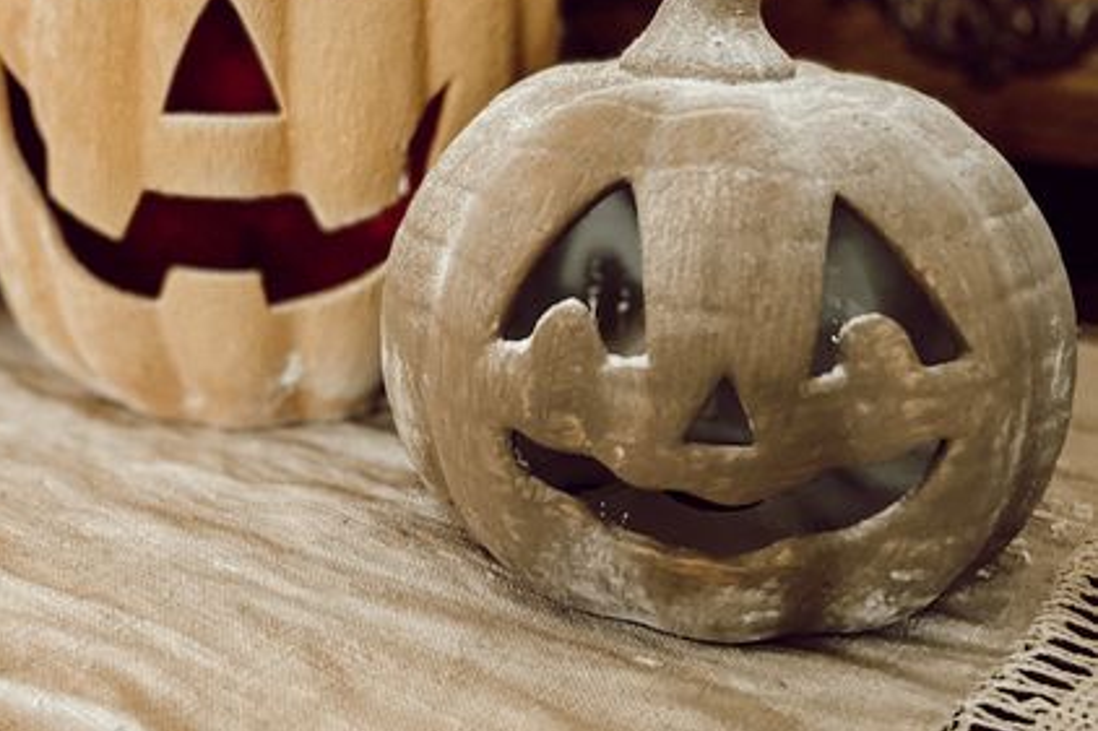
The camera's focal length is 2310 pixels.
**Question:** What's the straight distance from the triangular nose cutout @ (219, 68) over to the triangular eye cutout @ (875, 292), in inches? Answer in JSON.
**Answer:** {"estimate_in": 8.3}

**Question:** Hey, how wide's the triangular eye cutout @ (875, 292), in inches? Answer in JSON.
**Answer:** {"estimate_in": 1.3}

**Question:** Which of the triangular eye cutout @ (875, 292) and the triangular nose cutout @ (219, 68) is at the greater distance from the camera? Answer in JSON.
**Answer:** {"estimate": "triangular nose cutout"}

